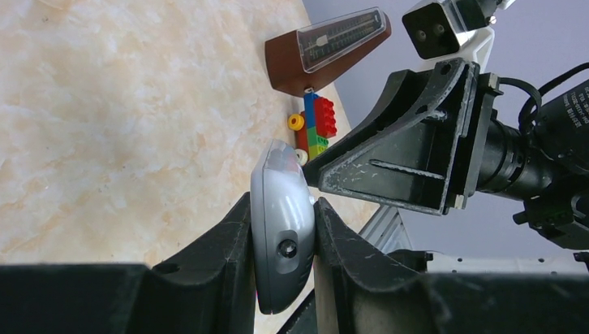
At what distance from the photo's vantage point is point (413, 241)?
895 millimetres

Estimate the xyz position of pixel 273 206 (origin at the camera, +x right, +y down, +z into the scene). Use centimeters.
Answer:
(-0.7, 1.2, 10.6)

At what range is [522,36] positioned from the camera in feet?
2.119

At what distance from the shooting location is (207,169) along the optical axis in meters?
0.448

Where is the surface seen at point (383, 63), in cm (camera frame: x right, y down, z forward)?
(19.9, -23.2, 78.7)

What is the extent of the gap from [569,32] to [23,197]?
0.821 meters

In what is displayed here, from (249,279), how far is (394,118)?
189mm

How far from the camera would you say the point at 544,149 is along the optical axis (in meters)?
0.253

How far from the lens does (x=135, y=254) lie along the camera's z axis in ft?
1.144

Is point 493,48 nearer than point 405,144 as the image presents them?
No

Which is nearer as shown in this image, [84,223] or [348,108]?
[84,223]

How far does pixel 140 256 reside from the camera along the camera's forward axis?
35.3 cm

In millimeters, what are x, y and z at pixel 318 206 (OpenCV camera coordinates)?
(9, 14, 129)

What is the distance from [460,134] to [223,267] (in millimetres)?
194

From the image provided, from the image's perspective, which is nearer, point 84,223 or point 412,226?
point 84,223

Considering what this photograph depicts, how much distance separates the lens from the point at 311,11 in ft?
2.720

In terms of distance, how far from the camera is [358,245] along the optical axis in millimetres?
92

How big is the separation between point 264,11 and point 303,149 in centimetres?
26.8

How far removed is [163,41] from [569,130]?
0.429 m

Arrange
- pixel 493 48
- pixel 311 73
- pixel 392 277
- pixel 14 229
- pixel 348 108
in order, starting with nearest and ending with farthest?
1. pixel 392 277
2. pixel 14 229
3. pixel 311 73
4. pixel 493 48
5. pixel 348 108

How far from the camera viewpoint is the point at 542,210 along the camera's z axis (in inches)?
11.51

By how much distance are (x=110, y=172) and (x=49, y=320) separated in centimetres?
35.8

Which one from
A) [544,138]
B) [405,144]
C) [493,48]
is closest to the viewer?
[405,144]
